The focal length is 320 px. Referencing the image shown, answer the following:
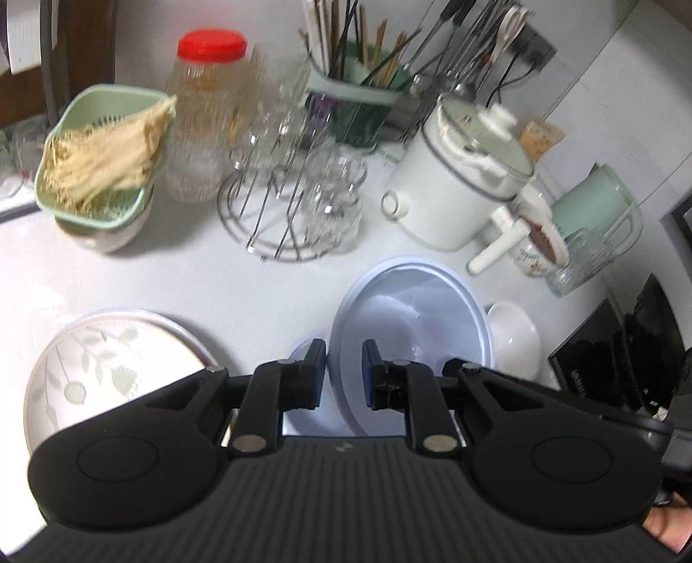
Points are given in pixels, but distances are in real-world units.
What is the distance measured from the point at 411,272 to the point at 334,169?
15.3cm

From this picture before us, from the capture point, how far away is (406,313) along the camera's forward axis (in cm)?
21.5

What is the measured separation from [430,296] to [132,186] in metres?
0.25

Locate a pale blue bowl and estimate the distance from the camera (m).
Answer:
[411,320], 0.215 m

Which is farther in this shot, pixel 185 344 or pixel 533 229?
pixel 533 229

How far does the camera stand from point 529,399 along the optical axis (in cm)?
7.6

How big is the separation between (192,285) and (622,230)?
884 millimetres

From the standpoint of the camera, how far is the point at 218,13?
31.1 cm

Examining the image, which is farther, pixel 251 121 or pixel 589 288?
pixel 589 288

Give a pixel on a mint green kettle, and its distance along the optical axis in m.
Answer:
(602, 207), 0.537 m

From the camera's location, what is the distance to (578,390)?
444 mm

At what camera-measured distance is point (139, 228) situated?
0.28 metres

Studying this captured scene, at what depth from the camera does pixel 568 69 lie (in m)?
0.63

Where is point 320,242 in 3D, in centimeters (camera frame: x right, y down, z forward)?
(-3.2, -3.8, 40.8)

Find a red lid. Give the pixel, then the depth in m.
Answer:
[212, 46], 0.295 m

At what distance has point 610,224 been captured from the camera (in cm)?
54.3

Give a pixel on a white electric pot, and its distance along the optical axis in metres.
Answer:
(459, 181), 0.381 metres

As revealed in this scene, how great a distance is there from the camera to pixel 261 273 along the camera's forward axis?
35.6cm

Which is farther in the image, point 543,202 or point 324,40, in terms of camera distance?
point 543,202

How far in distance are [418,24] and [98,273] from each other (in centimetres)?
60.7

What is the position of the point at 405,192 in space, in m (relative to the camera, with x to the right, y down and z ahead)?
(0.084, -0.114, 0.449)
